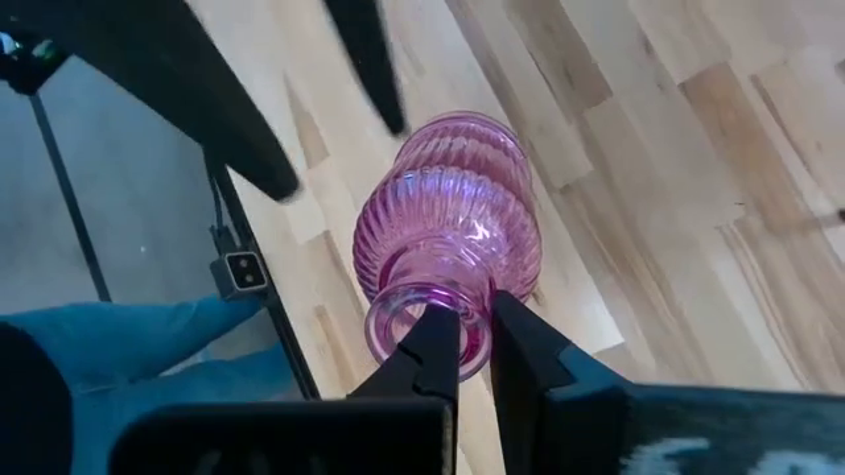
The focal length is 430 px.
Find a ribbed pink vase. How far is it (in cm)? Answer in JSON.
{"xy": [446, 235], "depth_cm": 12.3}
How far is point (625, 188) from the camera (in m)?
0.37
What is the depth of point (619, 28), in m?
0.36
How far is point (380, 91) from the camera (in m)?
0.09
